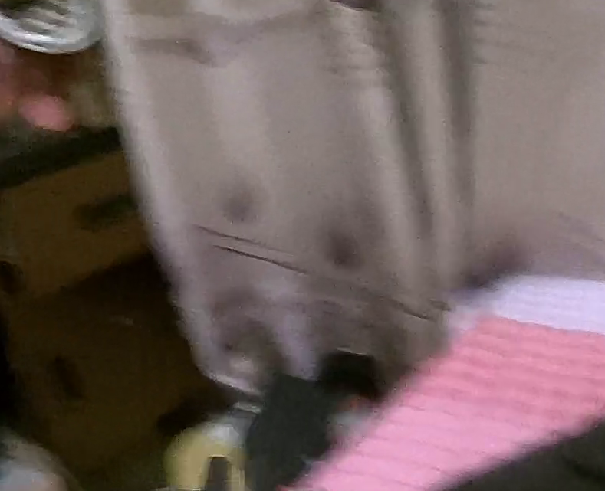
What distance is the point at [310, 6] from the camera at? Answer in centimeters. Approximately 58.7 centimeters.
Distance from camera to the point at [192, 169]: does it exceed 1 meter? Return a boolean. False
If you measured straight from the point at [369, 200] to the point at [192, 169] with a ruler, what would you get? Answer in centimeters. Approximately 24.6 centimeters.
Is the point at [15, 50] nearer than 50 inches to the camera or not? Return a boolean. True
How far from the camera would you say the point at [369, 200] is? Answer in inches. Approximately 24.6 inches.
